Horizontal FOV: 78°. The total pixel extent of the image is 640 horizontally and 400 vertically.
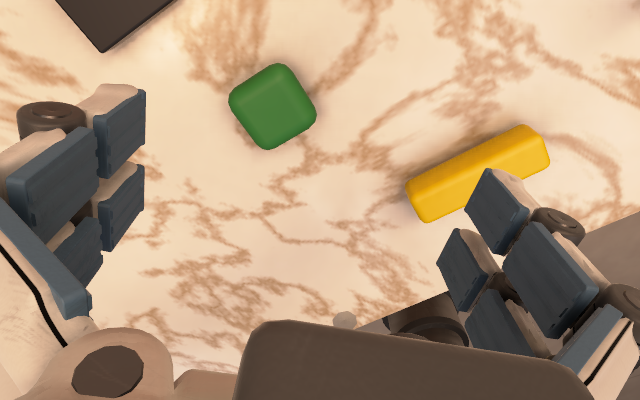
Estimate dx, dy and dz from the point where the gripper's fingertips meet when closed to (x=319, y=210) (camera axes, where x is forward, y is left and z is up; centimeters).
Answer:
(18.1, -0.3, -1.3)

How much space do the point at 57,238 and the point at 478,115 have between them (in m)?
0.272

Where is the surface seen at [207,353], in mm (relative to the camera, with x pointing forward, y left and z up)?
(424, 120, -164)

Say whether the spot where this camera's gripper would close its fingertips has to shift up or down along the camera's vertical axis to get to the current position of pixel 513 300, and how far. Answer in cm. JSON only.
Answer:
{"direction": "down", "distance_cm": 3.7}

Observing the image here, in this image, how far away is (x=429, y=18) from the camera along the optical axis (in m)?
0.255

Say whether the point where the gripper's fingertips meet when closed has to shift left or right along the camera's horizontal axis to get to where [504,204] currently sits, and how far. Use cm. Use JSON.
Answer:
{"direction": "right", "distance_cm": 6.4}

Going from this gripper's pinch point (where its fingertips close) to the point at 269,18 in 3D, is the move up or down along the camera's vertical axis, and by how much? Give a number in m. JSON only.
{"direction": "up", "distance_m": 0.111}

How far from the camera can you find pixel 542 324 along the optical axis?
105 millimetres

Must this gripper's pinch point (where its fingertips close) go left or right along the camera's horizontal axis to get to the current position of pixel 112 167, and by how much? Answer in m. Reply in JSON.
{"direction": "left", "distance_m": 0.056}

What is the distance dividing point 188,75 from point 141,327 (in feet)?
0.873

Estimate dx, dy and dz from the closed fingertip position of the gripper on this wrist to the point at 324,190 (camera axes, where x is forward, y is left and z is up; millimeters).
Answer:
(171, -7, 3)

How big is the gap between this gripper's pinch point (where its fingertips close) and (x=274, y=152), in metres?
0.159

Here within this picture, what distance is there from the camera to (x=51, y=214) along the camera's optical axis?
0.291ft

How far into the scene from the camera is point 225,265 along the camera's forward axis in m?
0.360

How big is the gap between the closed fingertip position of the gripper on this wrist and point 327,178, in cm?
16.6

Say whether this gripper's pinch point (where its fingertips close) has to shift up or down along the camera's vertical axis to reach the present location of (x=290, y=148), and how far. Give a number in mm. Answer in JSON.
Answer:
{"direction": "up", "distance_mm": 34}

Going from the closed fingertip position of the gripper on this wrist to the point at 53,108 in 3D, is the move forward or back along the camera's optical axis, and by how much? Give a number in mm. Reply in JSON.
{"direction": "back", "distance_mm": 49}

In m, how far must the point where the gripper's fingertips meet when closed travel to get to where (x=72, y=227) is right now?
0.077

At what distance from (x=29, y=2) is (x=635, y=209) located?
47.4 centimetres

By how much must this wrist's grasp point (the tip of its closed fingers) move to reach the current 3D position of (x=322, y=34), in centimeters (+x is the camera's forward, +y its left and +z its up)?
(10.9, -0.5, 10.3)
